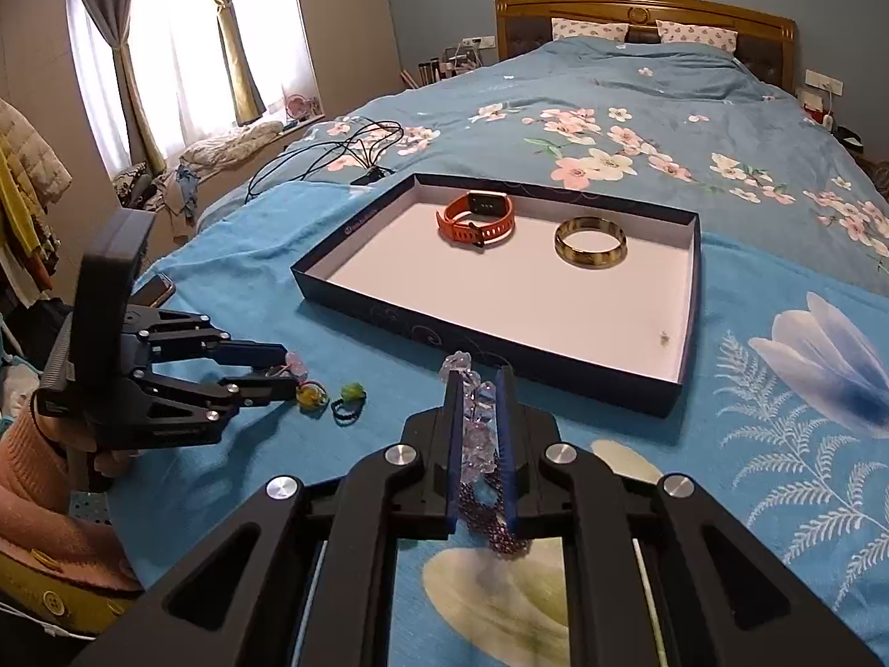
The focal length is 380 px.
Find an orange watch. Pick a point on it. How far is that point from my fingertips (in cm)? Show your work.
Where the fingertips would meet: pixel (479, 393), depth: about 12.9 cm
Orange watch: pixel (475, 203), depth: about 36.6 cm
Forward = object depth - fingertip depth = 36.6 - 12.9 = 23.7 cm
Right of the fingertips: about -0.2 cm
Down from the fingertips: about -11.8 cm
Distance = sqrt(forward^2 + right^2 + down^2) = sqrt(23.7^2 + (-0.2)^2 + (-11.8)^2) = 26.5 cm
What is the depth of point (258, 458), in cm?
19.1
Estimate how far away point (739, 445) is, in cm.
16.1
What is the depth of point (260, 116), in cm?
209.6
